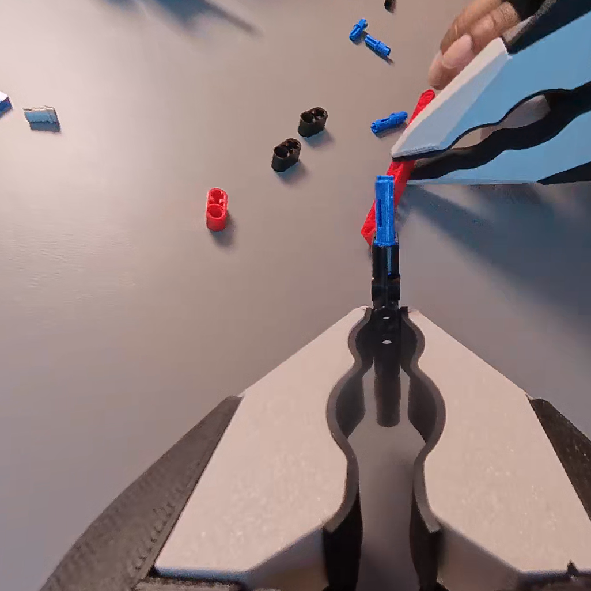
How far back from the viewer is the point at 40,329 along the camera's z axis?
16.8 centimetres

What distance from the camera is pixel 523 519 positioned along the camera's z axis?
0.202 feet

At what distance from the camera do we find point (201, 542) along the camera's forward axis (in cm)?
6.7

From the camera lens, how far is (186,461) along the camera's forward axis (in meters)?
0.083

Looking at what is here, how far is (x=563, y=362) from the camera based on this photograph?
199mm

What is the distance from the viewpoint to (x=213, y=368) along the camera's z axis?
0.558 ft

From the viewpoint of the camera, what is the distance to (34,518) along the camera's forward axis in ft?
0.455

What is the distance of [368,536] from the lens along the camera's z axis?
0.147m

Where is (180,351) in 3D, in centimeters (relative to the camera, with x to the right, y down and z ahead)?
(-3.8, 2.2, 17.2)

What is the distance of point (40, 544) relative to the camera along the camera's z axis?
13.6 centimetres
